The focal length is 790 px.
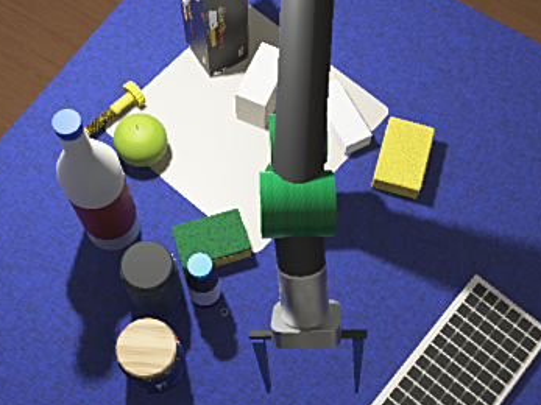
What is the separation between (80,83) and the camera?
48.10 inches

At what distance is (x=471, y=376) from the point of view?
3.407 ft

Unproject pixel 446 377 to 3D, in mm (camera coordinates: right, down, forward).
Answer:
(234, 233, 1034)

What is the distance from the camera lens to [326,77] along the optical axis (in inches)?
29.73

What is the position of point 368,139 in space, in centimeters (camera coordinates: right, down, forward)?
(14.6, -9.3, 117.0)

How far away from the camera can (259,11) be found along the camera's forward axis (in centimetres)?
128.0

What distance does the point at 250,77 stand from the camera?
114.6 cm

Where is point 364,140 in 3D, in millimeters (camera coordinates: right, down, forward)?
(138, -91, 1167)

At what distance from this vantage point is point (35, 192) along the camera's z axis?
1.149m

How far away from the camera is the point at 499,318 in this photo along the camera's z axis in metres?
1.067

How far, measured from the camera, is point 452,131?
3.938 ft

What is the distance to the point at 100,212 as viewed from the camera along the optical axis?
991 millimetres
